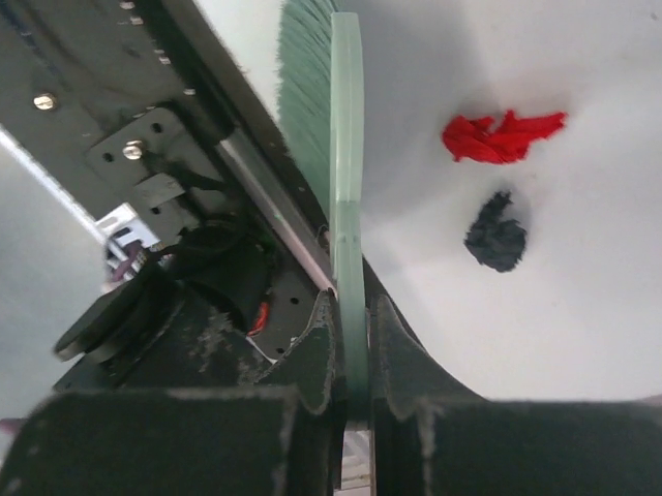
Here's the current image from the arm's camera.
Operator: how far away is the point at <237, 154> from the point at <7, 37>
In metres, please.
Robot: 0.128 m
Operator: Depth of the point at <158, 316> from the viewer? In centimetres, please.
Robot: 18.6 cm
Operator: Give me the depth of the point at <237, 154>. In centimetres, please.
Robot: 26.7 cm
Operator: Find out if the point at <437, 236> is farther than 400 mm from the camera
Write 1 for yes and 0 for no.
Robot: 0
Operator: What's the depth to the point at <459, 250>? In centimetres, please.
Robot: 28.4 cm
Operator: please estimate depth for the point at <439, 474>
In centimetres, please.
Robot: 3.0 cm
